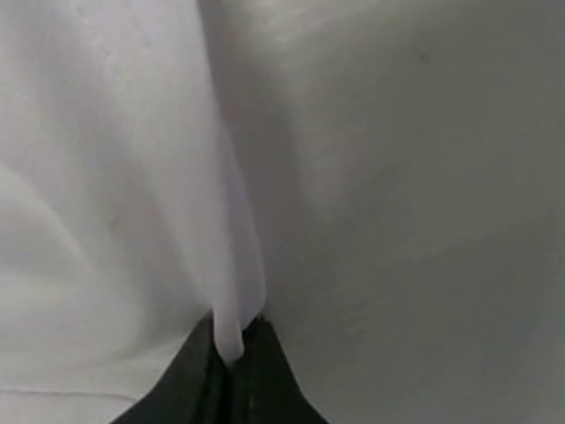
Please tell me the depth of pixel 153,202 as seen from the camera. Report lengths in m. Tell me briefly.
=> 0.134 m or so.
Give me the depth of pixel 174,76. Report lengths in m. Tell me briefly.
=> Approximately 0.123 m.
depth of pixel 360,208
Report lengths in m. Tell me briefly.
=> 0.132 m from the camera.
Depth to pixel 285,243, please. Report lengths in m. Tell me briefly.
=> About 0.137 m from the camera.
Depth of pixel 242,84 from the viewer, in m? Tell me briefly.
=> Maybe 0.123 m.
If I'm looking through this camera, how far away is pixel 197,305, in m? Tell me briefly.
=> Close to 0.144 m.
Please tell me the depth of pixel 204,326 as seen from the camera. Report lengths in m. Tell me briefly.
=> 0.137 m from the camera.
